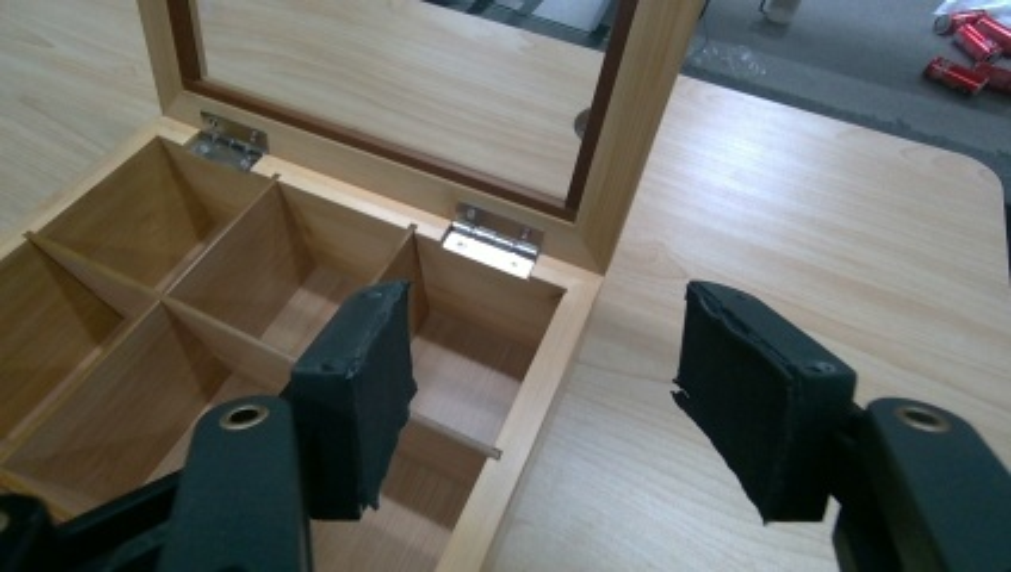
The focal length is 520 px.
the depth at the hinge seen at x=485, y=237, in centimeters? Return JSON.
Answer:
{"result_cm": 21.2}
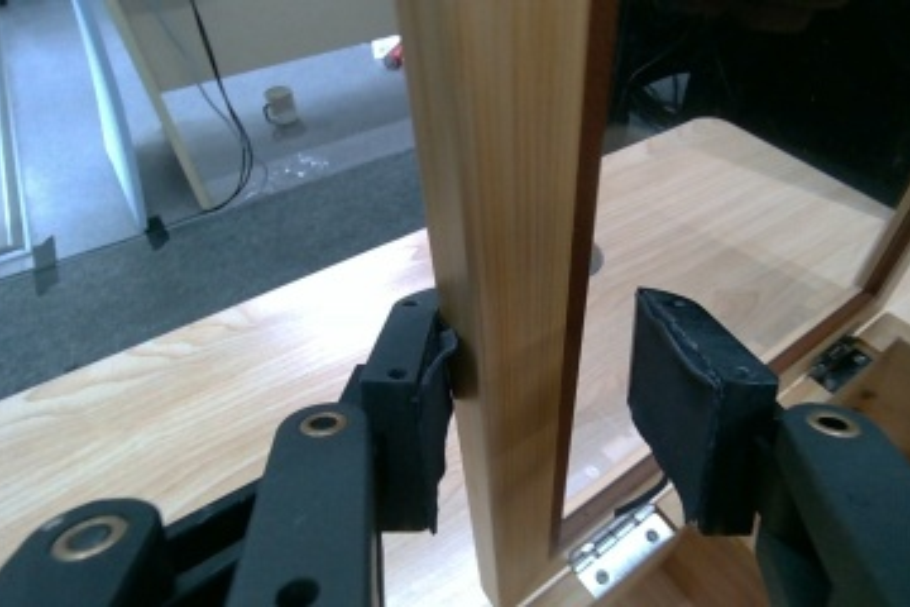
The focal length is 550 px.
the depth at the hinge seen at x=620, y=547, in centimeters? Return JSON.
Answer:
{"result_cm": 18.9}
